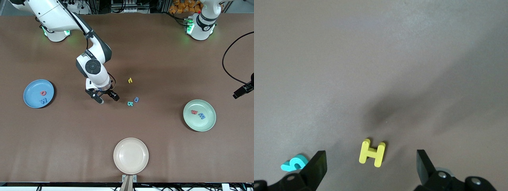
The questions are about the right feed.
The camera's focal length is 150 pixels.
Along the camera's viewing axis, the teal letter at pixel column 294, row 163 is 20.7 centimeters out.
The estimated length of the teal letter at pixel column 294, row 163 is 3.4 centimeters.
